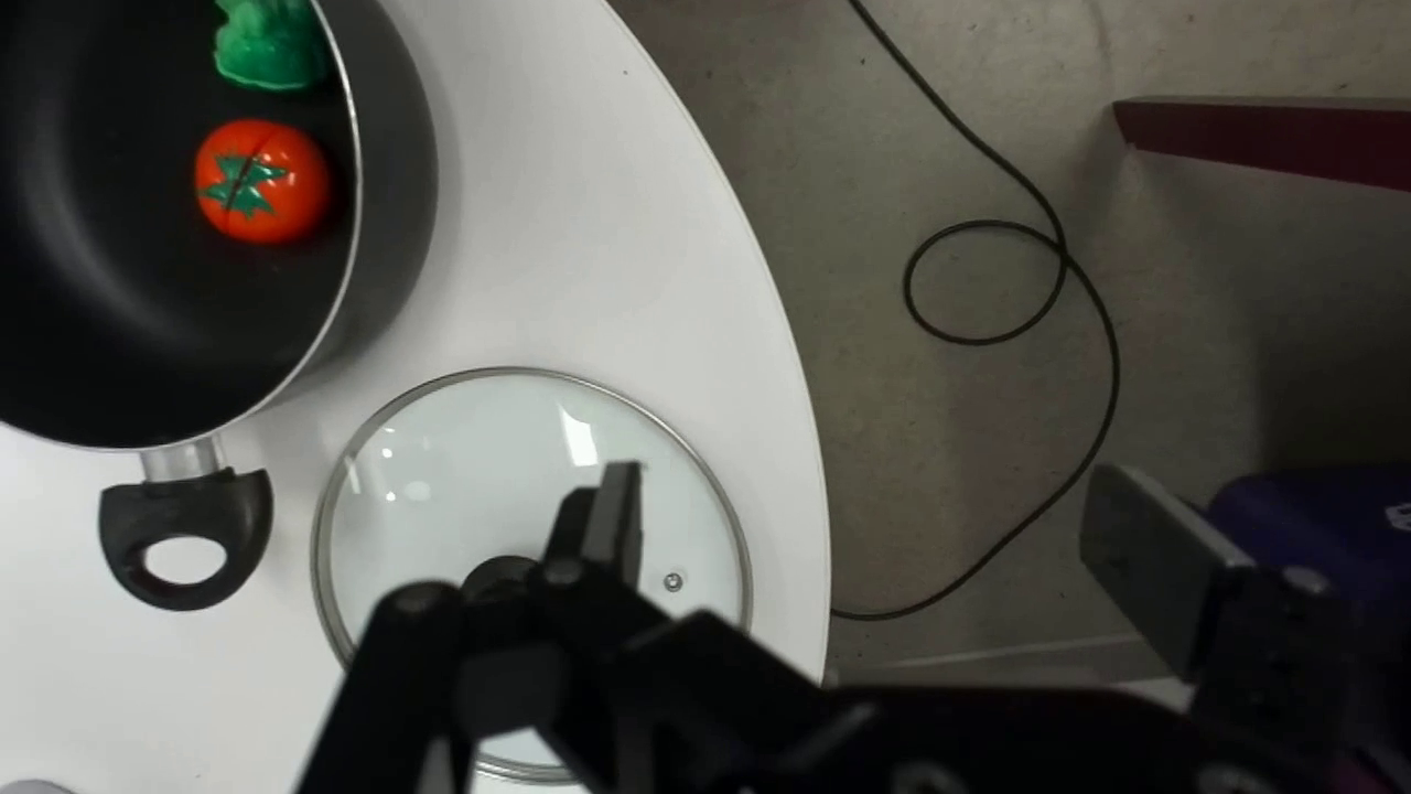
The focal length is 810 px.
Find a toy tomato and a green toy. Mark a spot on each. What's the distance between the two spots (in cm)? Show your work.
Toy tomato: at (261, 167), depth: about 36.3 cm
Green toy: at (271, 56), depth: about 35.5 cm
Offset in the image plane: about 4.7 cm
Depth offset = 36.3 - 35.5 = 0.8 cm
Distance = sqrt(offset in the image plane^2 + depth offset^2) = sqrt(4.7^2 + 0.8^2) = 4.8 cm
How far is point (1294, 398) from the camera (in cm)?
114.6
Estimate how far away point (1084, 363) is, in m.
1.16
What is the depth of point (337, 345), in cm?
35.5
